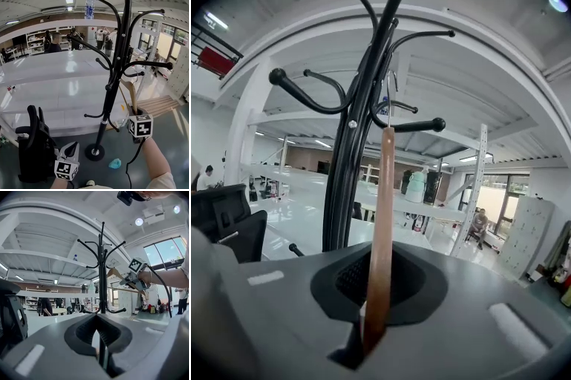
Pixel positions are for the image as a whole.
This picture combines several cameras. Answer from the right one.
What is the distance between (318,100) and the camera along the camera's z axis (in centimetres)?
169.8

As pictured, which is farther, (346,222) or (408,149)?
(408,149)

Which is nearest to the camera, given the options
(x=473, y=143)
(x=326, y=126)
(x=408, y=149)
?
(x=473, y=143)

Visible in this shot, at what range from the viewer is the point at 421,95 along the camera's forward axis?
120.4cm

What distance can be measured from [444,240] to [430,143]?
3093mm

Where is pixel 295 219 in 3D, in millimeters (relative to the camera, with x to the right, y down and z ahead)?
(-758, 271, 857)

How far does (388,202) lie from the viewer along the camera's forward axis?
0.09 m

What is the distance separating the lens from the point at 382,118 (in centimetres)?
48.0

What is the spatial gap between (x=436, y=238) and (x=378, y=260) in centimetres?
346.4

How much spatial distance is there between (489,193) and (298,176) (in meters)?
4.59

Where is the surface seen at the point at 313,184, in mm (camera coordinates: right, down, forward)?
(-357, -28, 549)

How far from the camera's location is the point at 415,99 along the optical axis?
1.32 m

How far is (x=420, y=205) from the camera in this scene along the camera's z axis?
52.9cm

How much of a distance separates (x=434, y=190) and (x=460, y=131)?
214.8cm

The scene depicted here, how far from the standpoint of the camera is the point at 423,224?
1.04m

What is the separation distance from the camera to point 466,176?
11.230 ft

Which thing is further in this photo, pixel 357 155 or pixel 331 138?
pixel 331 138
